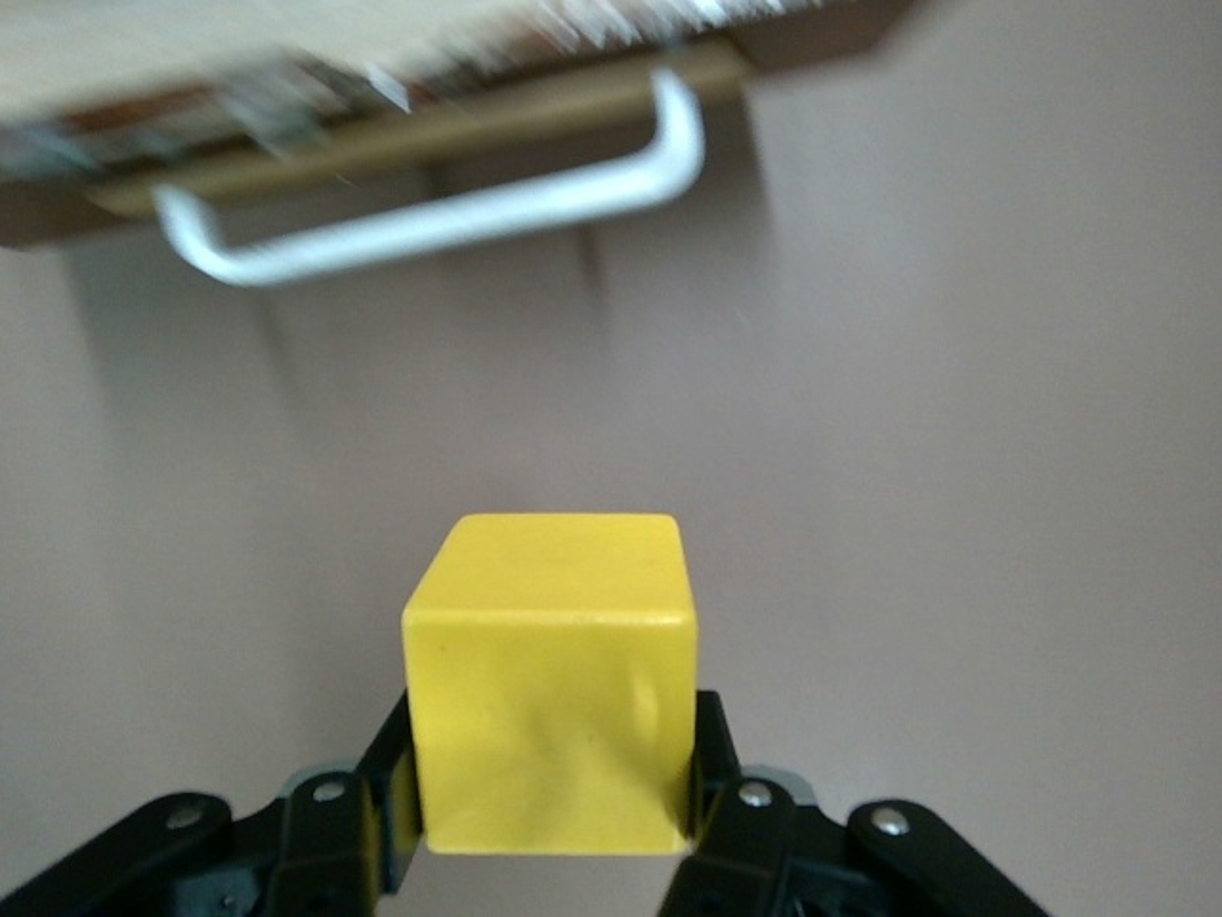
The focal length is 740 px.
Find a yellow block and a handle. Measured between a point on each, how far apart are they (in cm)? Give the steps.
Yellow block: pixel (548, 625), depth: about 12.3 cm
Handle: pixel (652, 176), depth: about 23.7 cm
Difference across the image: about 12.1 cm
Depth difference = 23.7 - 12.3 = 11.4 cm
Total distance = sqrt(difference across the image^2 + depth difference^2) = sqrt(12.1^2 + 11.4^2) = 16.6 cm
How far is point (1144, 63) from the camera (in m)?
0.38
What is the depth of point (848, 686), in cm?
40.6
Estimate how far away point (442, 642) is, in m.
0.12
